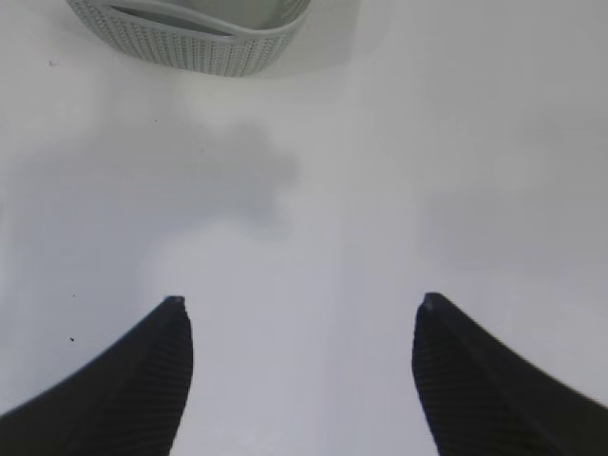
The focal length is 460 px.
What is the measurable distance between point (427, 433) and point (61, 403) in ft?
1.03

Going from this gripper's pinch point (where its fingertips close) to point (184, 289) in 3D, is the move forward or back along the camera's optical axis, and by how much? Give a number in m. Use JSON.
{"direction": "forward", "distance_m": 0.190}

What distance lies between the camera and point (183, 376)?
0.11m

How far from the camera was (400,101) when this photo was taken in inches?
14.43

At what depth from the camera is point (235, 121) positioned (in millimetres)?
336

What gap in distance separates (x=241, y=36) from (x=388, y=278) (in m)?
0.20

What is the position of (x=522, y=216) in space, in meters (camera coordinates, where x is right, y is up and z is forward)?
(0.173, -0.005, 0.375)

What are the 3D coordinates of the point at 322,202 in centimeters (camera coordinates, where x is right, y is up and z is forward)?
(1.2, 0.5, 34.1)

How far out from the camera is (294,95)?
348 mm

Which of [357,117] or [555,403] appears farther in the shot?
[357,117]

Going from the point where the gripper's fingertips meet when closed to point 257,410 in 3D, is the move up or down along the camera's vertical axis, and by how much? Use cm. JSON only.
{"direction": "down", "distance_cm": 10.7}

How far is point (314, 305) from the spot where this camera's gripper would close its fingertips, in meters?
0.21

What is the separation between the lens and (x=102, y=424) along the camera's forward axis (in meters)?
0.07

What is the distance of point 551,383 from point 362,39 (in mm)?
332

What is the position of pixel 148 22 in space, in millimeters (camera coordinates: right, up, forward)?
(-84, 100, 251)

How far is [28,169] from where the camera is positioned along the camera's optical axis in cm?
30.1

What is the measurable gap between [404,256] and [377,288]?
0.03 meters

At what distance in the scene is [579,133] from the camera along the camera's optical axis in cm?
39.7

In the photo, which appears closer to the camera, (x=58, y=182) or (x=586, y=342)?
(x=58, y=182)

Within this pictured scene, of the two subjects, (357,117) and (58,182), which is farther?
(357,117)

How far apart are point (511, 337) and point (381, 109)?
200 millimetres

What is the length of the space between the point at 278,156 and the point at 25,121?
167 millimetres

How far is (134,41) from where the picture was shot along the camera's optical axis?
0.926 feet

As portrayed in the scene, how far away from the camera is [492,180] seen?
14.70 inches

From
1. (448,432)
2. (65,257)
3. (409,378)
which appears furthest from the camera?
(409,378)

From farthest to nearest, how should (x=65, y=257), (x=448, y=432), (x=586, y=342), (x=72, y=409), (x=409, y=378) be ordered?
(x=586, y=342) > (x=409, y=378) > (x=65, y=257) > (x=448, y=432) > (x=72, y=409)

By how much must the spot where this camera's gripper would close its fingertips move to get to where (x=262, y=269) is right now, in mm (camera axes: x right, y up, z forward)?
(-29, -16, 203)
